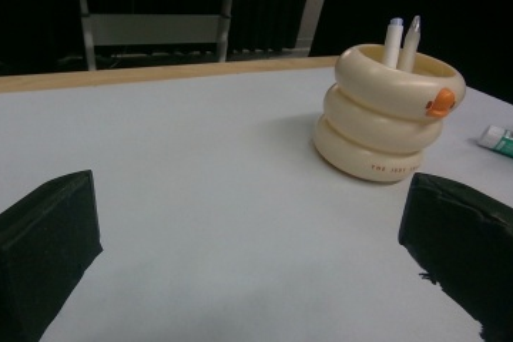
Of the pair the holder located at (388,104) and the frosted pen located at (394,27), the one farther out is the frosted pen.
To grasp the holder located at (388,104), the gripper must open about 9.5 cm.
